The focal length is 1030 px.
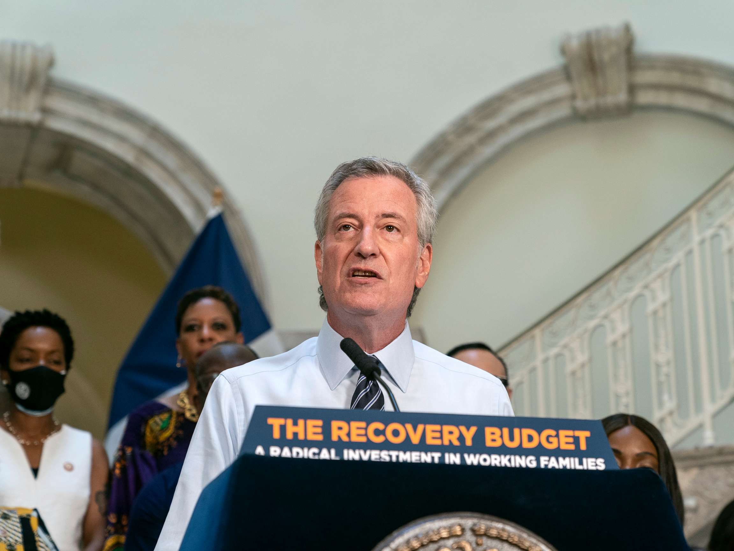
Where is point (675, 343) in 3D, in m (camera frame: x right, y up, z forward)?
(1.98, -0.43, 6.57)

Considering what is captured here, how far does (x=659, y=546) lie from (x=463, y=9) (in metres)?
6.77

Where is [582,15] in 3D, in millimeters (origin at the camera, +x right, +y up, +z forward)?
(1534, 1851, 7322)

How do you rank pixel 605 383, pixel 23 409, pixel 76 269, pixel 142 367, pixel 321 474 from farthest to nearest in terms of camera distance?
pixel 76 269
pixel 605 383
pixel 142 367
pixel 23 409
pixel 321 474

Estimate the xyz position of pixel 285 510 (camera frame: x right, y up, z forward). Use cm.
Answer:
(-9, -27, 118)

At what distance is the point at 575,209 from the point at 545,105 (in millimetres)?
773

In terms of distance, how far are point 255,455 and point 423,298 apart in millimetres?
6367

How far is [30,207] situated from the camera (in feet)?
32.0

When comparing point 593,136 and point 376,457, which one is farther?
point 593,136

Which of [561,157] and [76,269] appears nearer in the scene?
[561,157]

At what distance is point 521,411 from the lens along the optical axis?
6299mm

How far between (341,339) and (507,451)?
0.54 meters

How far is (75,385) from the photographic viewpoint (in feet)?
33.7

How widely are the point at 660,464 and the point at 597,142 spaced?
4701mm

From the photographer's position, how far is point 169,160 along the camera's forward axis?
7346 millimetres

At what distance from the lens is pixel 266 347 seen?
214 inches

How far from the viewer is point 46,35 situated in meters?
7.35

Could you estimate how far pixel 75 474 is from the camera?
3399 mm

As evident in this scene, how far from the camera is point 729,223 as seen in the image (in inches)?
225

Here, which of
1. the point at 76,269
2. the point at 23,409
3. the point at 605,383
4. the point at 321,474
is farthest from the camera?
the point at 76,269

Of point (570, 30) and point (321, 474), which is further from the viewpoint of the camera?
point (570, 30)

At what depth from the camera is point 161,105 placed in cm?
746

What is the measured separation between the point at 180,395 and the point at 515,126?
178 inches
